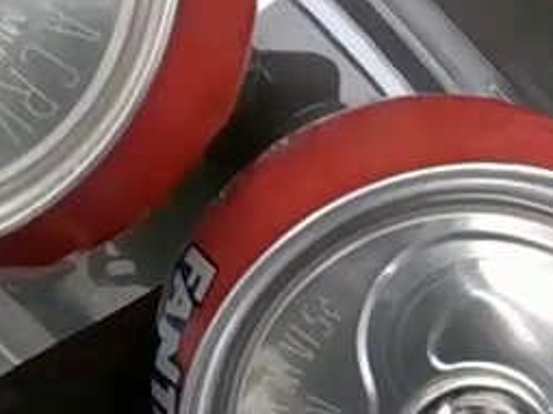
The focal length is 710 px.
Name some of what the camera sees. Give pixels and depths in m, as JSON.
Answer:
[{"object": "red can", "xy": [460, 356], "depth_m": 0.065}]

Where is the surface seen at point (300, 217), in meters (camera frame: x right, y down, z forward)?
(0.002, 0.001, 0.063)

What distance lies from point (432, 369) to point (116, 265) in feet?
0.436

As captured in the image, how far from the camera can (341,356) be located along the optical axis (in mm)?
65

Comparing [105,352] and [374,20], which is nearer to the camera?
[105,352]

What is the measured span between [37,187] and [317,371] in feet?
0.096

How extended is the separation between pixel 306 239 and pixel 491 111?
24 mm

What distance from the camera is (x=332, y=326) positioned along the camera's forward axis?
0.212 ft

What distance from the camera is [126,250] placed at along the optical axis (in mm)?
185

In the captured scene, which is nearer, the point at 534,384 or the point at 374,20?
the point at 534,384

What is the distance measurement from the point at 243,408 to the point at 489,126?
3.5 centimetres

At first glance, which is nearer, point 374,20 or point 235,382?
point 235,382

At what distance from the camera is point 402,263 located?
6.3 cm

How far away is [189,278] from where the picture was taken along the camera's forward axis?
2.88 inches

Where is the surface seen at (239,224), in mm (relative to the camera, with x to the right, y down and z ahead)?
(-3, 2, 69)

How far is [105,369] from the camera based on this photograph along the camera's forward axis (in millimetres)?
77

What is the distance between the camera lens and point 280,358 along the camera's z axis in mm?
65

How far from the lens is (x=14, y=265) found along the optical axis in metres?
0.072
